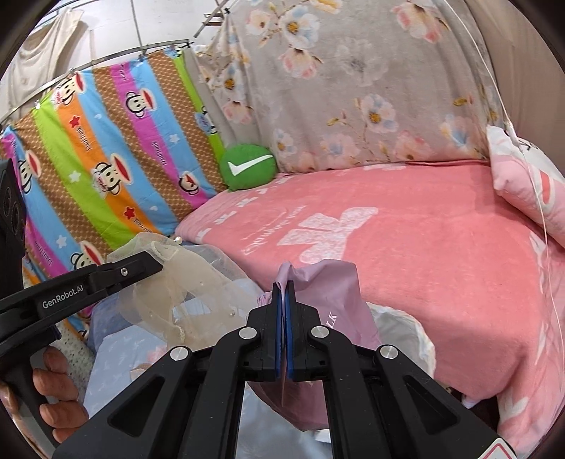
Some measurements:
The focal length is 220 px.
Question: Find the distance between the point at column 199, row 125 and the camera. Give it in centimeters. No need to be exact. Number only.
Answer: 113

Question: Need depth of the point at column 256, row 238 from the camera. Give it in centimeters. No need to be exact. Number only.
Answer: 69

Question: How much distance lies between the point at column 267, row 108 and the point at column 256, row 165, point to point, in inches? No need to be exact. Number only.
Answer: 14

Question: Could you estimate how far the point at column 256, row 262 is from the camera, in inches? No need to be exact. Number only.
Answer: 24

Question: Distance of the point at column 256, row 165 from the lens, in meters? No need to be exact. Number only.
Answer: 1.26

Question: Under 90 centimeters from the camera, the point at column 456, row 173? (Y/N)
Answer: Y

